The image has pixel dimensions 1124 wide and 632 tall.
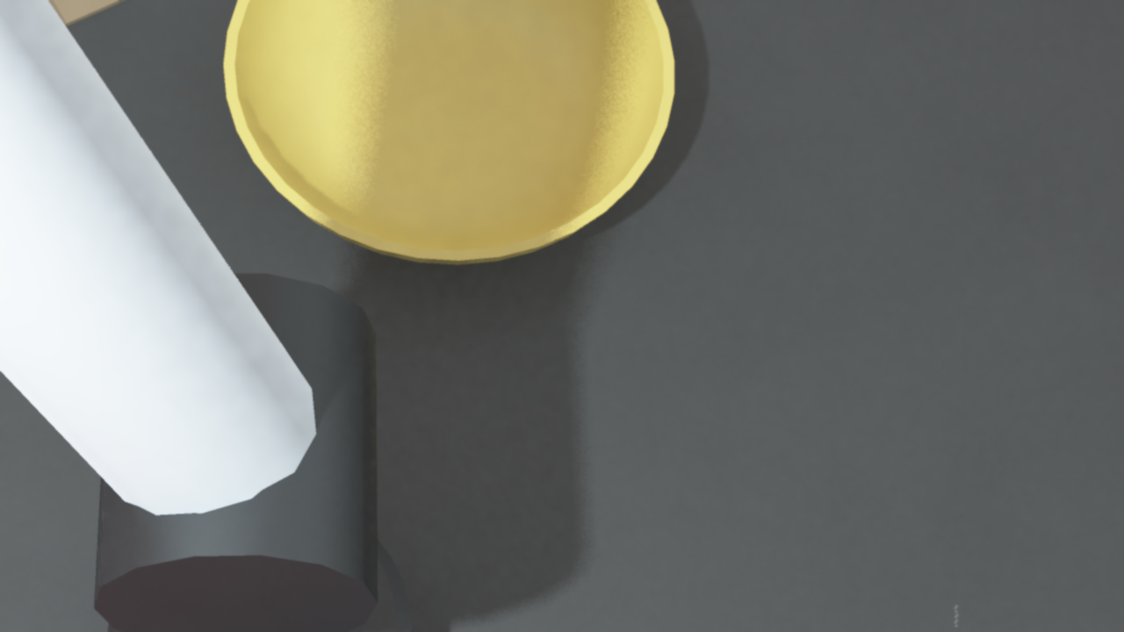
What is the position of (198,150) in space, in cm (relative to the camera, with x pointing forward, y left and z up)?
(67.0, 10.5, 4.8)

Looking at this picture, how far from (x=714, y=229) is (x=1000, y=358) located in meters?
0.090

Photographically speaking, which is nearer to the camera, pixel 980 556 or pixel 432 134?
pixel 980 556

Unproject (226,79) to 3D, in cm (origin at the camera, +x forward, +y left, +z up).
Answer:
(64.3, 9.4, 6.6)

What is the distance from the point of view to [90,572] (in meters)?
0.608

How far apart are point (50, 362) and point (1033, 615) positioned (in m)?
0.325

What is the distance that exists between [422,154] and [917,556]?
0.182 meters

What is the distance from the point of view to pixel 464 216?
66.1 cm

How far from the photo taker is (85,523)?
2.016 ft

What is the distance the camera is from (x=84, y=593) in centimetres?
60.5

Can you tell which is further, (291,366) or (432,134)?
(432,134)

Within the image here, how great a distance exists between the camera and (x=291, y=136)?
0.660 metres

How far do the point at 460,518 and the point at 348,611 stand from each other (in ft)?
0.490

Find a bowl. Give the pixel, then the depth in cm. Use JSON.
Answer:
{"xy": [450, 116], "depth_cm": 67.6}

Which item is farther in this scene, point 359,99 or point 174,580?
point 359,99

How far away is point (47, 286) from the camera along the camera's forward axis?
14.44 inches

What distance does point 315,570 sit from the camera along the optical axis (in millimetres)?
453

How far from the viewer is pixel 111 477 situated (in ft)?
1.450
